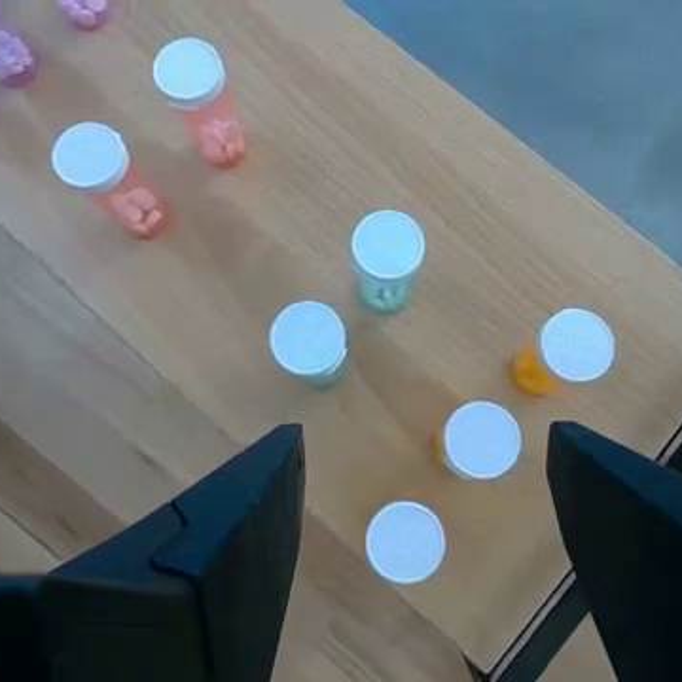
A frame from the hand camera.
Is the bottle at pixel (190, 72)'s center x pixel coordinate greater than the white cap at pixel (406, 537)'s?
Answer: no
In OpenGL-style texture coordinates with v = 0 at the bottom of the image, which has the smaller v, the white cap at pixel (406, 537) or the bottle at pixel (190, 72)?
Answer: the white cap
Suppose the image is cut down the middle and the two halves trade places. Would the bottle at pixel (190, 72) then sit in the right-hand half?
Answer: yes
If the gripper ignored the item closer to the image's top edge, which of the white cap at pixel (406, 537) or the bottle at pixel (190, 72) would it pick?
Answer: the white cap
